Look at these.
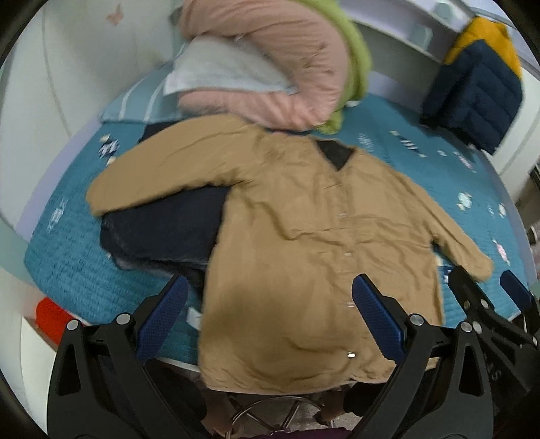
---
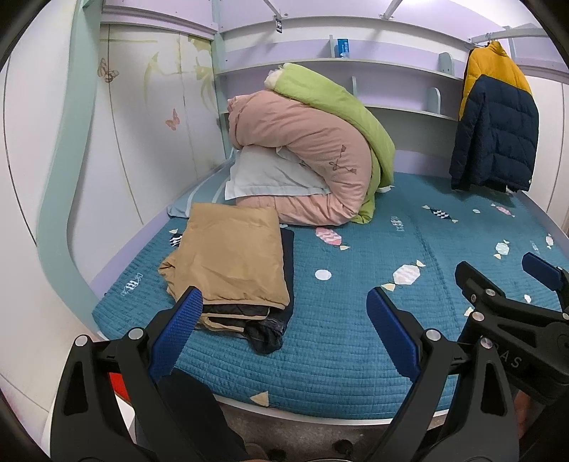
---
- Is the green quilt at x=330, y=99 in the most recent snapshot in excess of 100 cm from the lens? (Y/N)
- N.
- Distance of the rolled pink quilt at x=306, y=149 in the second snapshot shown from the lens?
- 66.4 cm.
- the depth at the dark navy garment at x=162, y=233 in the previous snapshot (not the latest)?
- 27.1 cm.
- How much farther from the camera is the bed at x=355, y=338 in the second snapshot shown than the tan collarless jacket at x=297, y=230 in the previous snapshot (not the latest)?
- 5.5 cm.
